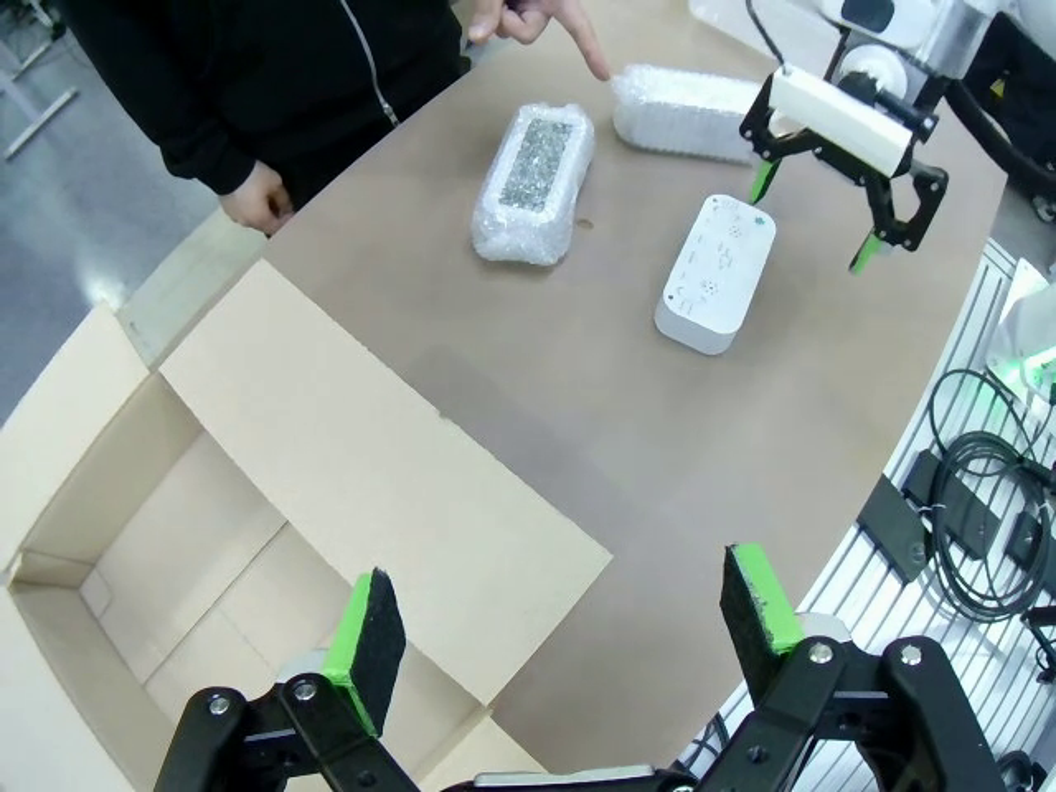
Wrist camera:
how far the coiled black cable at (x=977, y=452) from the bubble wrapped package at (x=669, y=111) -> 55.1 centimetres.
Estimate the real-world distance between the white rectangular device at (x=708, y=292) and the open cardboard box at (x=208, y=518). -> 47.0 centimetres.
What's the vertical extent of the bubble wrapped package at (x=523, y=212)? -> 5.2 centimetres.
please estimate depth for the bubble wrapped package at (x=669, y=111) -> 50.6 centimetres.
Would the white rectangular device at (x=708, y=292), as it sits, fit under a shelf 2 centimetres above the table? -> No.
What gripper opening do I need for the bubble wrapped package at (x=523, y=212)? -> 8.1 centimetres.
